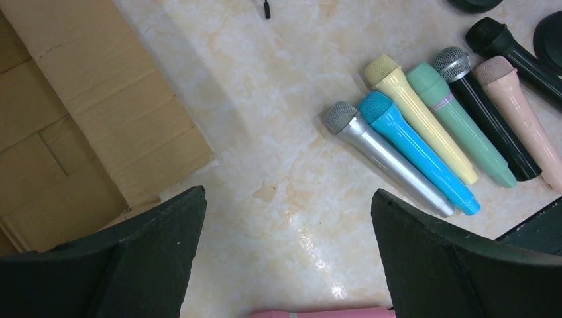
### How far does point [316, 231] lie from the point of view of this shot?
42.5 cm or so.

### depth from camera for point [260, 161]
It's about 42.8 cm away.

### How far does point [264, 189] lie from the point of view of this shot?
Approximately 42.5 cm.

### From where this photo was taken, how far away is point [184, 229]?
Estimated at 12.1 cm.

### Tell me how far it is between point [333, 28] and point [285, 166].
Straight line: 23.2 cm.

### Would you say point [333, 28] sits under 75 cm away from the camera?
Yes.

